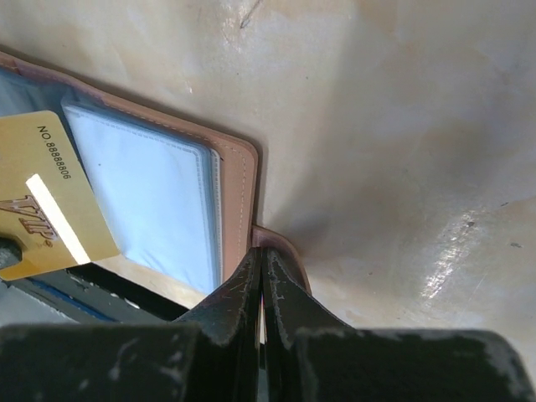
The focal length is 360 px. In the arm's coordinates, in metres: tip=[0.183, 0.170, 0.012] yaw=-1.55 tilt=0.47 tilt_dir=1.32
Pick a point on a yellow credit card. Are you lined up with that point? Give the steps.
Yellow credit card: at (4, 186)
Spot straight below the gripper: (265, 249)
Error right in the picture ≈ -0.091 m
Error up in the picture ≈ 0.028 m
Picture right, in the arm's axes = (cos(yaw), sin(yaw)) = (cos(-1.55), sin(-1.55)) = (0.021, -1.000)
Picture up, in the arm's axes = (-sin(yaw), cos(yaw)) = (1.000, 0.021)
Move = error right × picture right + error up × picture up = -0.091 × (0.021, -1.000) + 0.028 × (1.000, 0.021) = (0.026, 0.092) m
Target = tip + move = (0.183, 0.170) + (0.026, 0.092) = (0.209, 0.262) m
Length of the move = √(0.026² + 0.092²) = 0.096 m
Lined up (within 0.02 m)? 0.096 ≥ 0.02, so no
